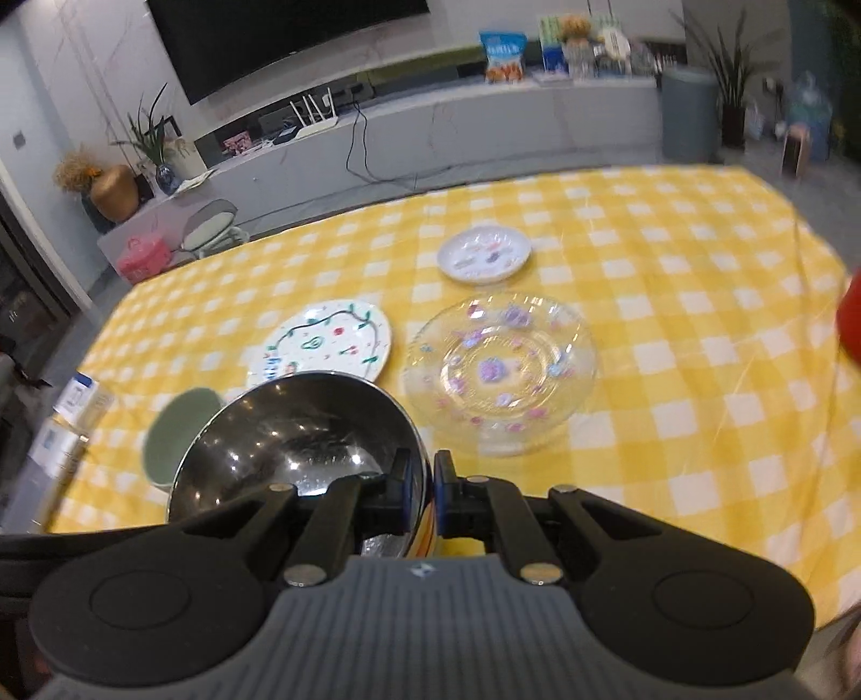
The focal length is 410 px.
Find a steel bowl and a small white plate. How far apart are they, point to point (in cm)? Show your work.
Steel bowl: at (306, 428), depth ~ 19.0 cm
Small white plate: at (488, 253), depth ~ 40.4 cm
Offset in the image plane ~ 19.1 cm
Depth offset = 40.4 - 19.0 = 21.4 cm
Distance = sqrt(offset in the image plane**2 + depth offset**2) = sqrt(19.1**2 + 21.4**2) = 28.7 cm
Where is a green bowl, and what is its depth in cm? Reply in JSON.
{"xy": [192, 409], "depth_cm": 31.1}
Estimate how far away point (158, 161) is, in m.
1.57
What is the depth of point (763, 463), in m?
0.20
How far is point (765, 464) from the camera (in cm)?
19.4
